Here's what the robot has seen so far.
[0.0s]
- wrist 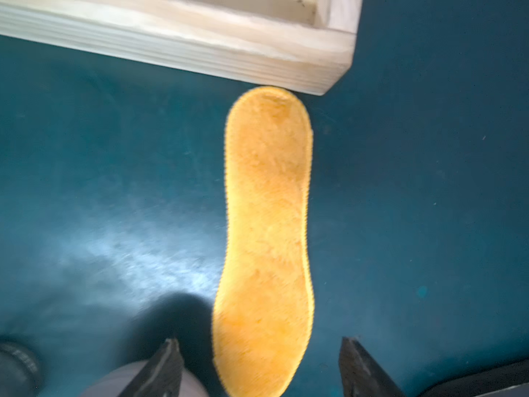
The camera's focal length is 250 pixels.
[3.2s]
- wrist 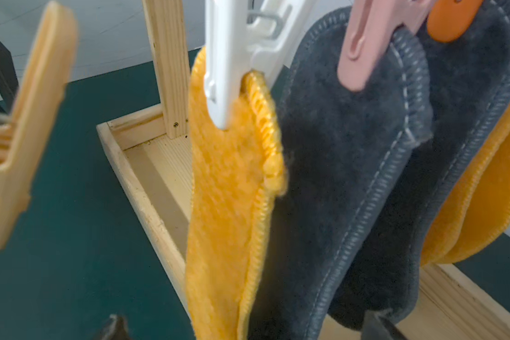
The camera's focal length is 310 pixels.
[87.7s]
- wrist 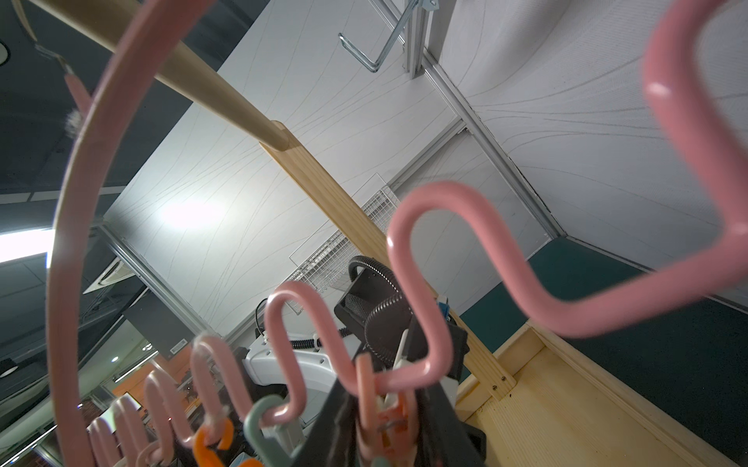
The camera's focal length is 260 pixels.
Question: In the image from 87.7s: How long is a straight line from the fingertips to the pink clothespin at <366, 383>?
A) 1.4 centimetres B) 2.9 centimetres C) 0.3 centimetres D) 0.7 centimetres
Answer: B

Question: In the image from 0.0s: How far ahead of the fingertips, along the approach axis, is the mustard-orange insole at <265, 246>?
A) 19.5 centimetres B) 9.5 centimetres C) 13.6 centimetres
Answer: B

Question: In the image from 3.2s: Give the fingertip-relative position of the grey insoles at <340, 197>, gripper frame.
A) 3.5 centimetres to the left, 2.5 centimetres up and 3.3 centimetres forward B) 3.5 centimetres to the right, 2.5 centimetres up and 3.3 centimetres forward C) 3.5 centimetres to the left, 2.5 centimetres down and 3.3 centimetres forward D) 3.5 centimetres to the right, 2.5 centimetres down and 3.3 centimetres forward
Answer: B

